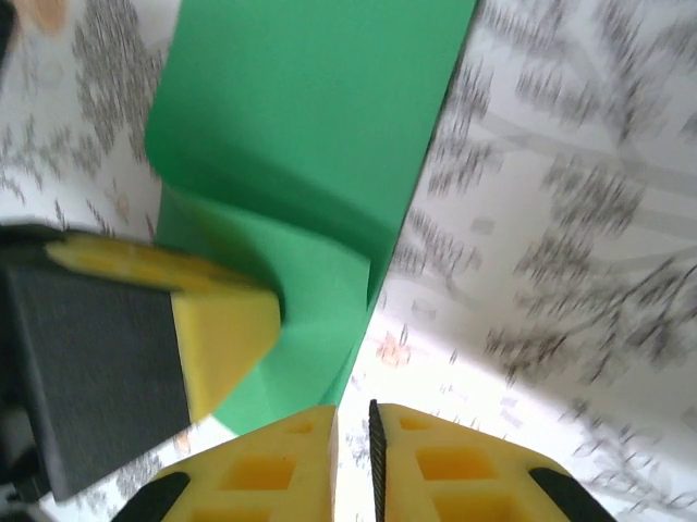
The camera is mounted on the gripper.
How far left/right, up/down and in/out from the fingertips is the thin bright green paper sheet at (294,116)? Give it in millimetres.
left: 17 millimeters; up: 58 millimeters; forward: 57 millimeters

